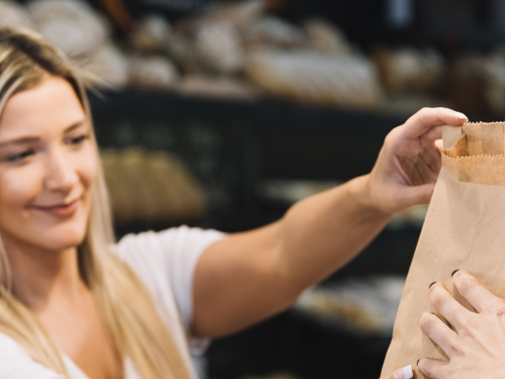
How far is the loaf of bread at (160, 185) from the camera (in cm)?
430.6
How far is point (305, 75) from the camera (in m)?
4.928
